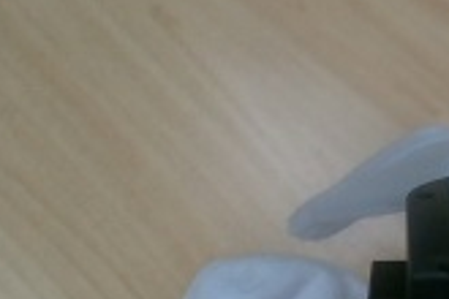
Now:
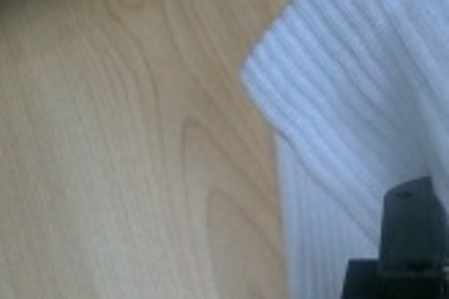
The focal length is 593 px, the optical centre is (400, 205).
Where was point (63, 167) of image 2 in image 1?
out of view
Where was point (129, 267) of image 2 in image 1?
out of view
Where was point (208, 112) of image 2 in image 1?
out of view
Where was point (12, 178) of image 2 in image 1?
out of view
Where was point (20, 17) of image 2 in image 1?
out of view
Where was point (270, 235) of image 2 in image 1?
out of view
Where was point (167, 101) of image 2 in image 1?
out of view
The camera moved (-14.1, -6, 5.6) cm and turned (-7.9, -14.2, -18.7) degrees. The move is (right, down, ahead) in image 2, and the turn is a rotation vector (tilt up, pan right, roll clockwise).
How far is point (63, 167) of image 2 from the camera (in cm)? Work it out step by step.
Same point in image 1: out of view, so can't triangulate
Depth by eye ≈ 20.6 cm
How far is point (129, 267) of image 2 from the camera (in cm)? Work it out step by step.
Same point in image 1: out of view, so can't triangulate
Depth by eye ≈ 19.7 cm
